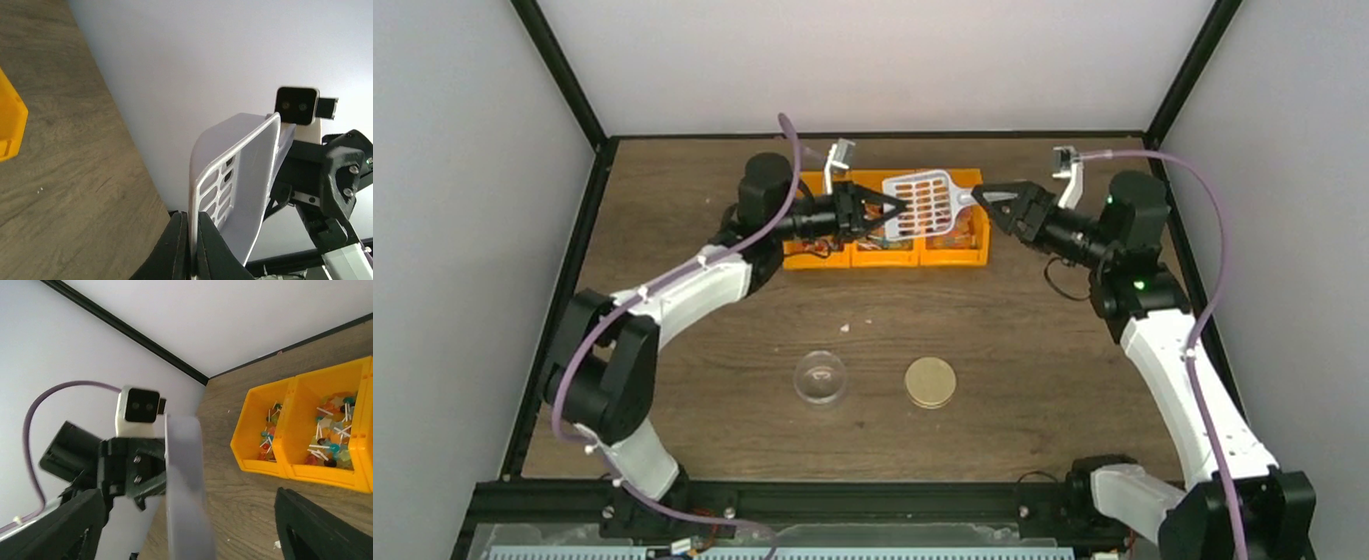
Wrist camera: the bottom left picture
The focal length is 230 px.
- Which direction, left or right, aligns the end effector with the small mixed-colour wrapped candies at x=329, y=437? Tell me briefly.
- Right!
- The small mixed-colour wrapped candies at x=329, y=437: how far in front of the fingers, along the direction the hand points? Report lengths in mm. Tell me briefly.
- That'd be 265mm.
